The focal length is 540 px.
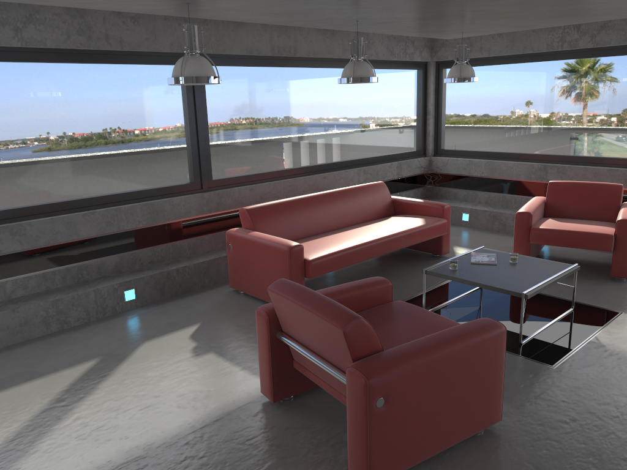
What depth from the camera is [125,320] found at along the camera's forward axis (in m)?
5.05

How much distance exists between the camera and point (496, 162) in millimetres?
8036

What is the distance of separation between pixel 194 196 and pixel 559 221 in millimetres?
4119

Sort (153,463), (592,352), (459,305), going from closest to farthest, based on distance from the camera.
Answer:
(153,463), (592,352), (459,305)

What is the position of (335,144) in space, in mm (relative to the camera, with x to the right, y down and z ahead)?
(302, -1264, 7549)

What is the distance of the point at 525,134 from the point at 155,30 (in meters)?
5.26

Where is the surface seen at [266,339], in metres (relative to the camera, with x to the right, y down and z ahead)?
(-0.30, 0.66, 3.42)

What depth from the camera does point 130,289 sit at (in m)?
5.28

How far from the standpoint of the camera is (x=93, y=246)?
17.4ft

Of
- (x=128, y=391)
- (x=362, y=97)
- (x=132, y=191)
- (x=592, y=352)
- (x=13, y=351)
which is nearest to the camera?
(x=128, y=391)

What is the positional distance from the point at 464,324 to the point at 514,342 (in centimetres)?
151

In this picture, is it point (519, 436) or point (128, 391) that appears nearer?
point (519, 436)

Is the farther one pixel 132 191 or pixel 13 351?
pixel 132 191

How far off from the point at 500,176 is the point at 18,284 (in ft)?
21.0

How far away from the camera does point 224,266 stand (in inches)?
237

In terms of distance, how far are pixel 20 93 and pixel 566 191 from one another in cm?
588

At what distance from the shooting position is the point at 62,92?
5024 mm

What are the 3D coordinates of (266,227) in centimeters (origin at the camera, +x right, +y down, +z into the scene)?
(-49, -8, 563)

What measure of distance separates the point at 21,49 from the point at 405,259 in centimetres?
455

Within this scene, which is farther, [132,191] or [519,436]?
[132,191]

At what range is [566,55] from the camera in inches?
282

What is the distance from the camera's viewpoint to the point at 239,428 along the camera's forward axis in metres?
3.33

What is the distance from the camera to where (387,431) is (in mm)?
2689
